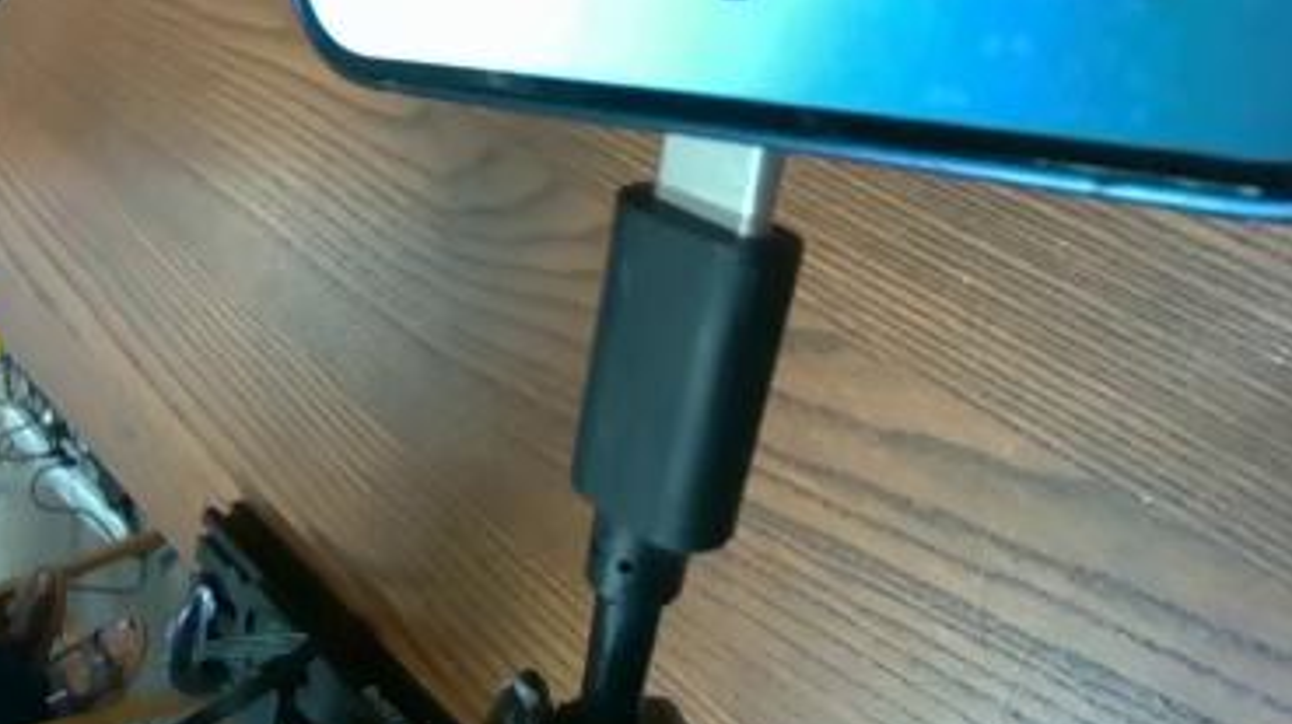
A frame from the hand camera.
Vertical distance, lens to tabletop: 26 cm
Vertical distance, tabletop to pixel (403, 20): 21 cm
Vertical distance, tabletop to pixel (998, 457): 0 cm
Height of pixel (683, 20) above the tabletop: 21 cm
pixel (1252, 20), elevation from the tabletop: 21 cm
